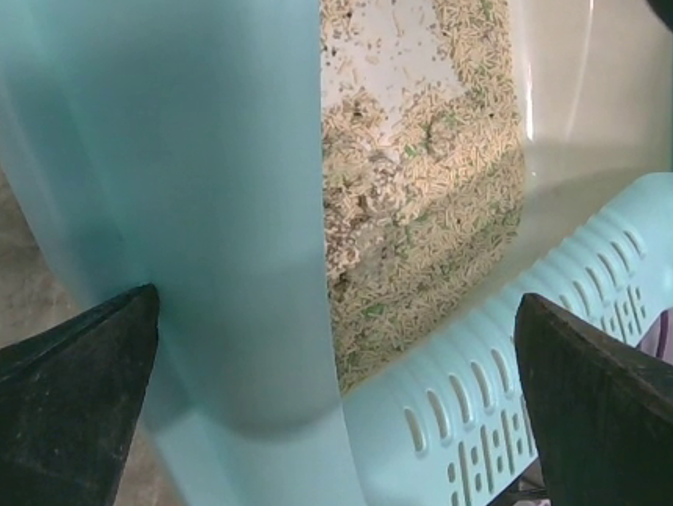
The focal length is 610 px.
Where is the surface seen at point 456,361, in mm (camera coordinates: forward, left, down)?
(250, -49, 44)

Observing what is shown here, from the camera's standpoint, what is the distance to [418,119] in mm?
333

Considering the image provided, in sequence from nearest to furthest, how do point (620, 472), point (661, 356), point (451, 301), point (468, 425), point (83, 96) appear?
1. point (620, 472)
2. point (83, 96)
3. point (468, 425)
4. point (451, 301)
5. point (661, 356)

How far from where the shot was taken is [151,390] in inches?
5.94

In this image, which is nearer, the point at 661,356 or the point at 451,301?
the point at 451,301

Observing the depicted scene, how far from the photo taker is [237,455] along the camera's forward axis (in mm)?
157

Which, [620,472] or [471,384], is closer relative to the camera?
[620,472]

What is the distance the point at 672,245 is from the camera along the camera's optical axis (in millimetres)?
331

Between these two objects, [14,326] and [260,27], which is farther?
[14,326]

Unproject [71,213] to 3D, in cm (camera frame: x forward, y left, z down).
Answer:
(13.2, 5.6, -0.8)

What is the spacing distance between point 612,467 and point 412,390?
0.495 feet

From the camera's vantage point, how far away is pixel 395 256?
1.111 feet

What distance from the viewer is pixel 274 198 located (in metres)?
0.117

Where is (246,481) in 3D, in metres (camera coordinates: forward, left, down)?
(0.162, 0.023, 0.059)

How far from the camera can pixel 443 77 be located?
33.9 centimetres

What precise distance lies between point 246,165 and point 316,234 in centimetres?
2.4

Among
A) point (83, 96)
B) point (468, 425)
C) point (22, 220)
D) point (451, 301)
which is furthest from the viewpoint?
point (451, 301)

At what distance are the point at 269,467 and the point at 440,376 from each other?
10.5 cm

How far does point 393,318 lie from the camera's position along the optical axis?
34.4cm

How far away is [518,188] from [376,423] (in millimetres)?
228

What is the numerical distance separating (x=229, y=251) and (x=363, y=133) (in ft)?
0.652

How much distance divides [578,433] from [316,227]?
2.47 inches

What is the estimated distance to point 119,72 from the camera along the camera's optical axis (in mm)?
114
